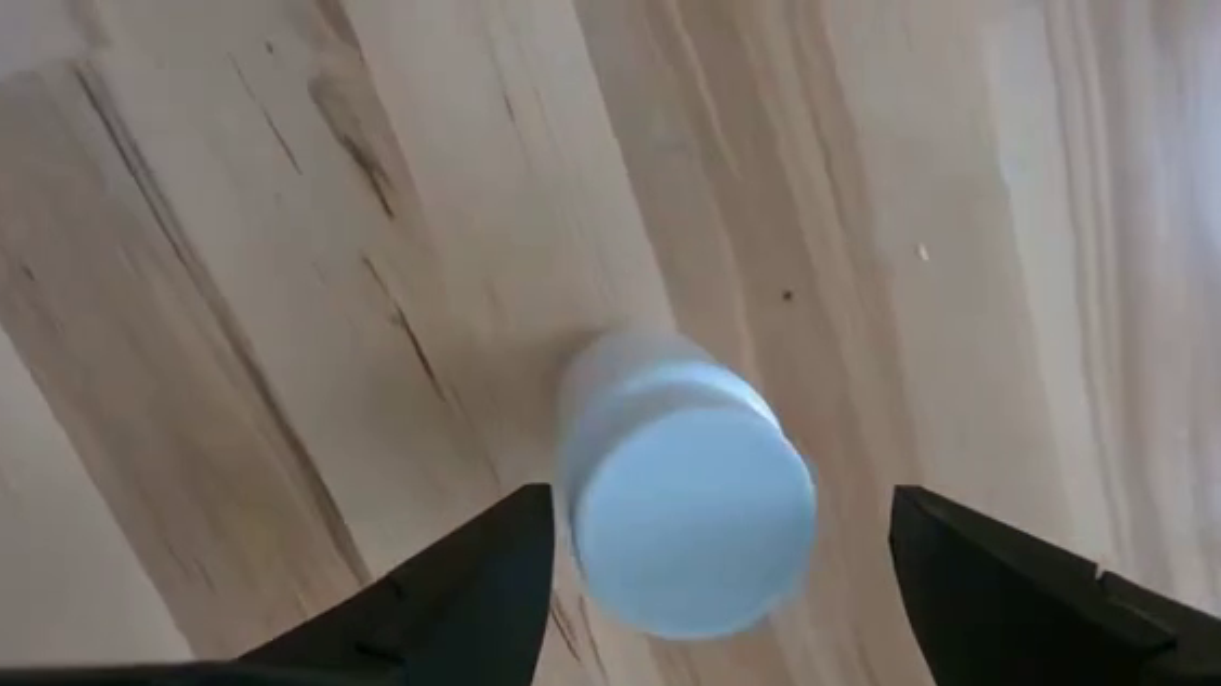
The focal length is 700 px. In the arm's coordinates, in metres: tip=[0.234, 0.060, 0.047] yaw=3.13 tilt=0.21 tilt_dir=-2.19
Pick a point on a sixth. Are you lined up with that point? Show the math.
Sixth: pixel (680, 503)
Going straight down, the gripper lands at: (733, 509)
Error right in the picture ≈ -0.010 m
Error up in the picture ≈ 0.005 m
Picture right, in the arm's axes = (cos(yaw), sin(yaw)) = (cos(3.13), sin(3.13)) = (-1.000, 0.012)
Picture up, in the arm's axes = (-sin(yaw), cos(yaw)) = (-0.012, -1.000)
Move = error right * picture right + error up * picture up = -0.010 * (-1.000, 0.012) + 0.005 * (-0.012, -1.000) = (0.010, -0.005) m
New position = tip + move = (0.234, 0.060) + (0.010, -0.005) = (0.244, 0.055) m
Length of the move = sqrt(0.010^2 + (-0.005)^2) = 0.011 m
Lined up (within 0.02 m)? 0.011 < 0.02, so yes
